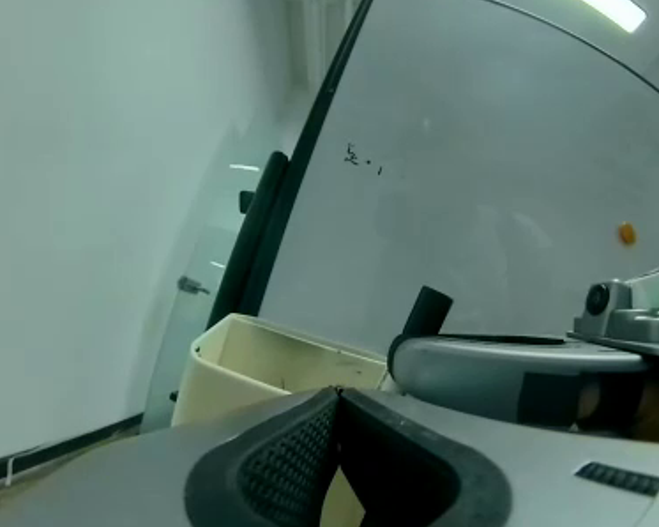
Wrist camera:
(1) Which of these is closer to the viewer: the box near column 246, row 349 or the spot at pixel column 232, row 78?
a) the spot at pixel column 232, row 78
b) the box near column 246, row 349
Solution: b) the box near column 246, row 349
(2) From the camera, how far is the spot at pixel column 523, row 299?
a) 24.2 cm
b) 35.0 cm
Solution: a) 24.2 cm
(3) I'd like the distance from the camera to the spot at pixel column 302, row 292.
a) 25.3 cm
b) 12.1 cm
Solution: a) 25.3 cm
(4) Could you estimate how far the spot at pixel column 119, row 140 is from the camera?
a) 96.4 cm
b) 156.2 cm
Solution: a) 96.4 cm
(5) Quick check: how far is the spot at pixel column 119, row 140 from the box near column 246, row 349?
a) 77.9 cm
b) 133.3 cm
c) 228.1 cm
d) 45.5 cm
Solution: b) 133.3 cm
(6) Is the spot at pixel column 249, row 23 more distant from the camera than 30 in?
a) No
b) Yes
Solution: b) Yes
